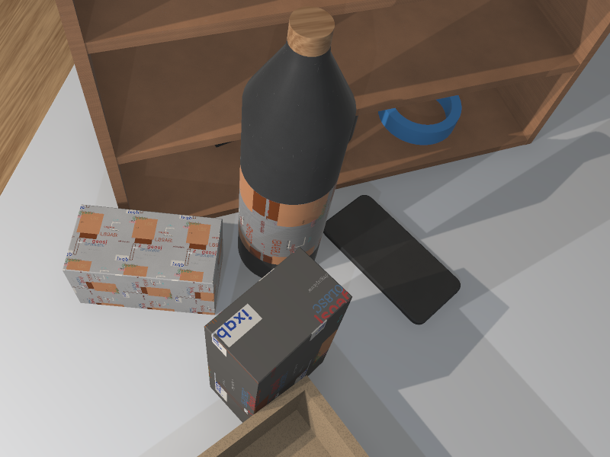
Which object has the greater depth, the box at pixel 146,260 or the phone at pixel 392,259?
the phone

Can you tell if the surface at 536,299 is closer to the camera than the bottle at pixel 292,144? Reply YES or NO.
NO

Next, the distance between the box at pixel 146,260 and the surface at 310,170. In cm, please. Roughly is fine.
19 centimetres

The surface at 341,343 is how far from the camera, in cm? Roughly is fine.
61 centimetres

How far is the surface at 242,420 from where the picture was taken, in cm? Roughly is fine.
55 centimetres

Range to the surface at 264,110, in cm? Roughly is fine.
43 centimetres

